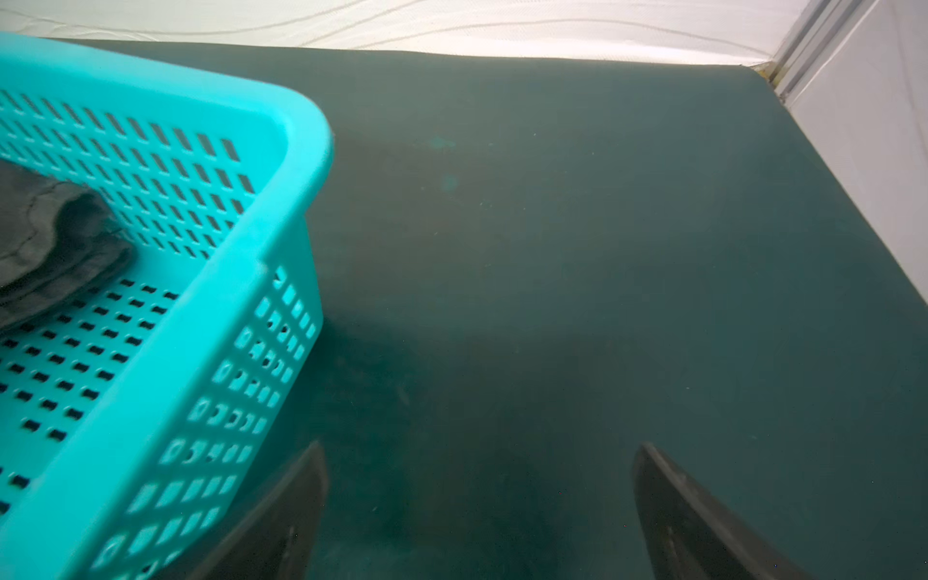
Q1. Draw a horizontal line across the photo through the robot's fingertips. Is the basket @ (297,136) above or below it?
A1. Above.

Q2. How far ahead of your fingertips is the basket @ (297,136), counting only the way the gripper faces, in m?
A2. 0.063 m.

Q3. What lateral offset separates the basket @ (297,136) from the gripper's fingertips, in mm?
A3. 61 mm left.

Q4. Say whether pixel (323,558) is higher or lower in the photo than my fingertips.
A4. Lower.

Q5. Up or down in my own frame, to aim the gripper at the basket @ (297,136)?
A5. Up.

